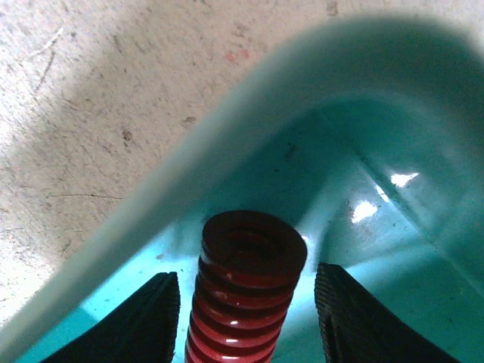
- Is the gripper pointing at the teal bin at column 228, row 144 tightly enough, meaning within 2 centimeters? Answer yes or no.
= No.
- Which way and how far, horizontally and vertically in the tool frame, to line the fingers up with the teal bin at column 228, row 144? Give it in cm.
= 0.5 left, 4.2 up
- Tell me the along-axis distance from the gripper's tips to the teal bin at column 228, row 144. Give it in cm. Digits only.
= 1.5
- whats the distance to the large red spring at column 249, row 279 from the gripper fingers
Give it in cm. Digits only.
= 1.3
